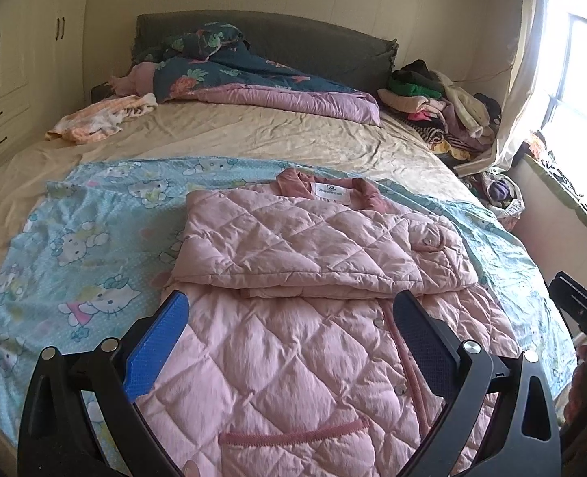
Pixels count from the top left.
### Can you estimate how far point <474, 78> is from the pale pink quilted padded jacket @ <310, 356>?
279.0 cm.

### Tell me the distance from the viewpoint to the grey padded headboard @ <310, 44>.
148.0 cm.

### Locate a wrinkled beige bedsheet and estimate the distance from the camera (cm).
<257, 133>, 80.4 cm

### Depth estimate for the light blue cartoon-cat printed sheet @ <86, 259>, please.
30.4 cm.

